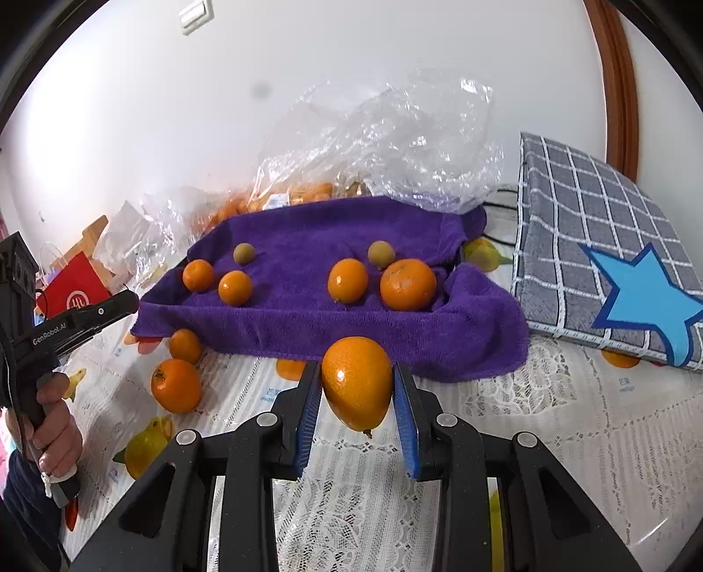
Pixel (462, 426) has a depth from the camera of 0.07 meters.
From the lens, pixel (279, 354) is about 0.19 meters away.
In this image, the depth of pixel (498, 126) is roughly 0.36 meters.
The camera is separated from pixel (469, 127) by 0.23 meters.
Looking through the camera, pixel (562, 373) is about 0.13 meters away.
